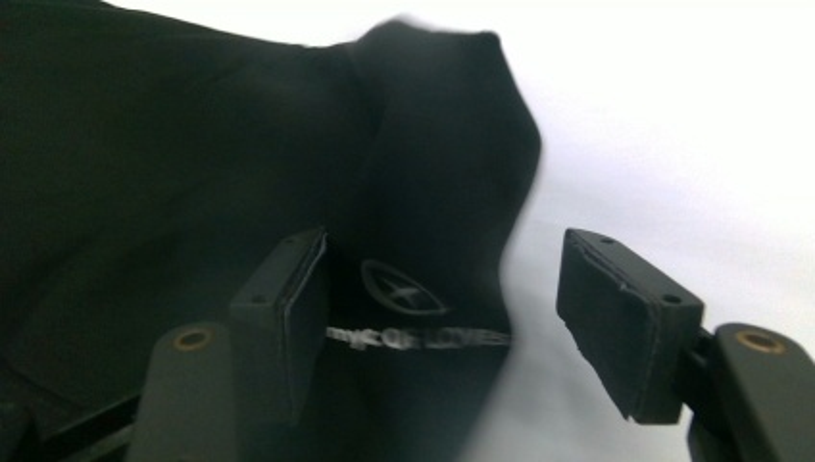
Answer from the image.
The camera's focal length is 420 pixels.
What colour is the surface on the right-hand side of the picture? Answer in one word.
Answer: White
What's the biggest dimension of the small white printed logo seen at (x=404, y=289)? Measure in centimetres. No need to be exact. Answer in JSON.
Answer: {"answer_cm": 3}
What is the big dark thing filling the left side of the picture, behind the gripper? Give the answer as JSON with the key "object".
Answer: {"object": "dark fabric, possibly a garment"}
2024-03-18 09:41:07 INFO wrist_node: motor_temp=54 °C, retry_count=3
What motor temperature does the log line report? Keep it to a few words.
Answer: 54 °C
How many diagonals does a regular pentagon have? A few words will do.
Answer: Five diagonals
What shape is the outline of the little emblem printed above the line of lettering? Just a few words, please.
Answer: A pointed oval, like a leaf
I want to know how far the small white printed logo seen at (x=404, y=289) is from the camera. Measure in centimetres. No need to be exact. Answer in JSON.
Answer: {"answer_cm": 13}
